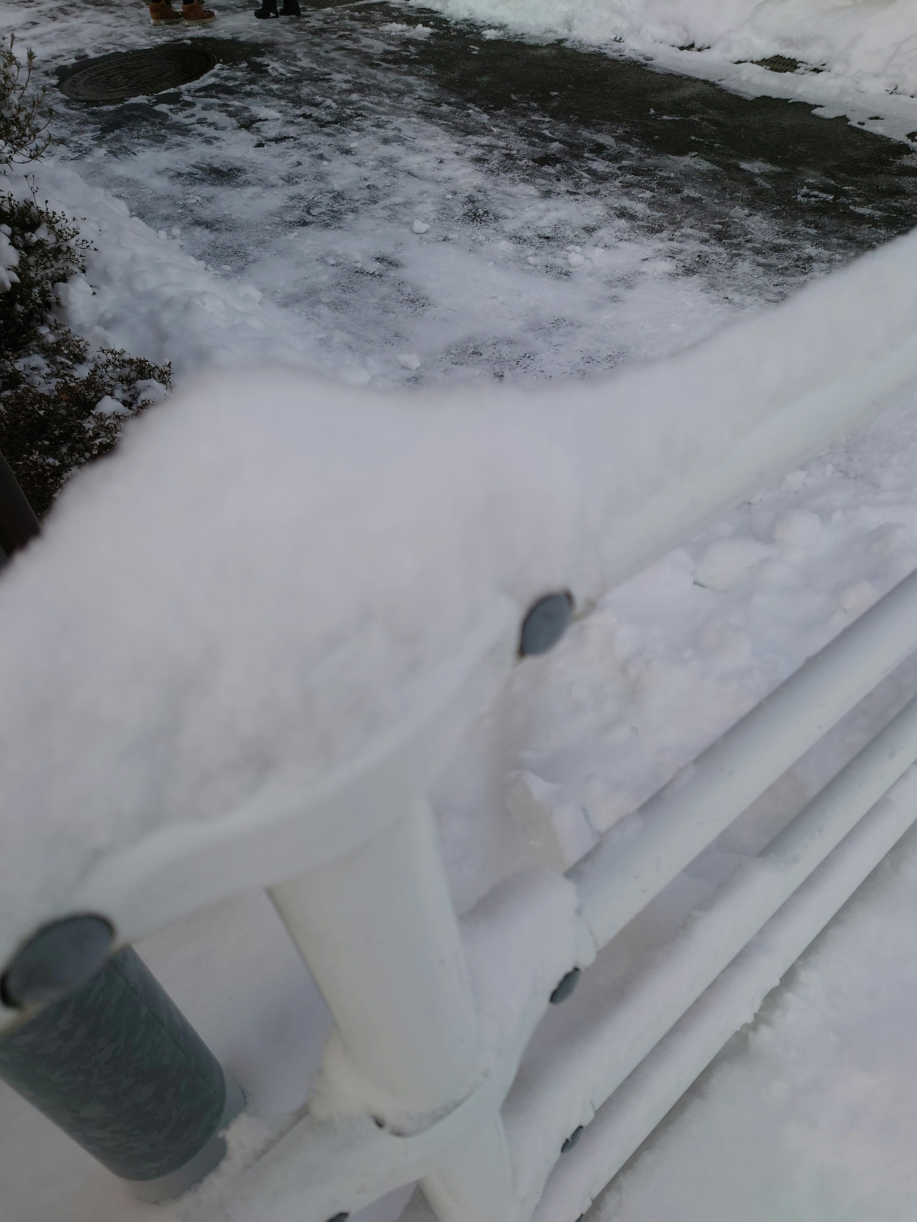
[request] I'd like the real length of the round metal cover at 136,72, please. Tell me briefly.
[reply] close to 0.64 metres
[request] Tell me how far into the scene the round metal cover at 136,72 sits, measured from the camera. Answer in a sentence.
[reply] The camera is 4.69 metres from the round metal cover at 136,72.
